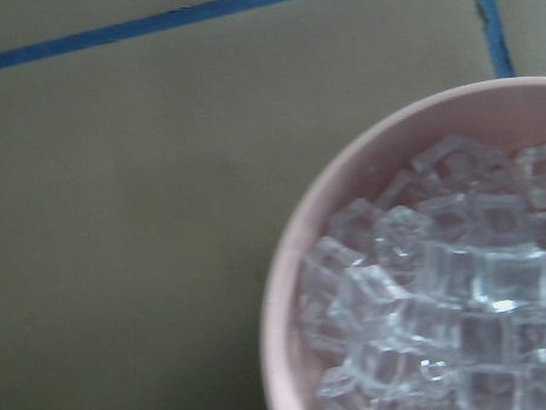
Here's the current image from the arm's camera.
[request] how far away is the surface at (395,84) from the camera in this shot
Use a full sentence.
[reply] The distance between the camera and the surface at (395,84) comes out to 32.5 centimetres.
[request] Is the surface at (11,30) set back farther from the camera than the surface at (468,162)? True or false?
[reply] True.
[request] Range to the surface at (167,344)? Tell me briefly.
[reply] The scene depth at the surface at (167,344) is 32.9 centimetres.
